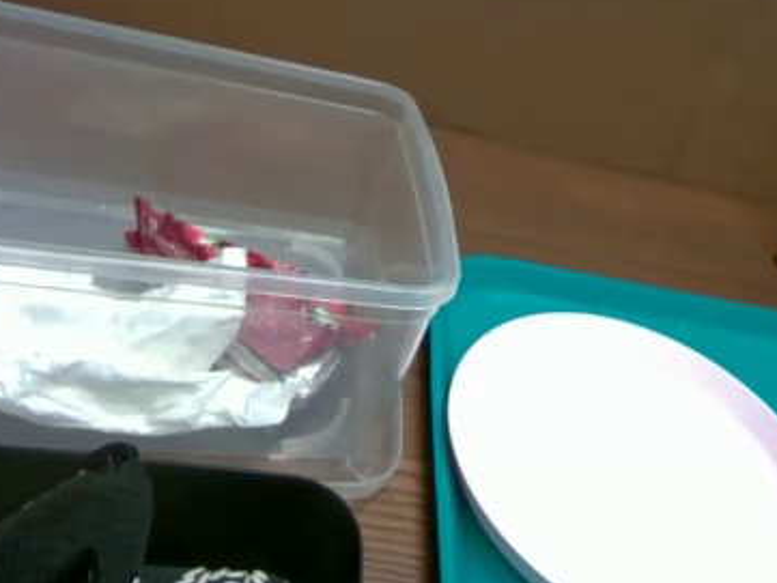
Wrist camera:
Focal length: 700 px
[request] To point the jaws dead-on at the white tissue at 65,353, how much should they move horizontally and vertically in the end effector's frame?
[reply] Left by 149 millimetres, then down by 74 millimetres
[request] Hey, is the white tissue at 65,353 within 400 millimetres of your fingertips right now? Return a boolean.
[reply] True
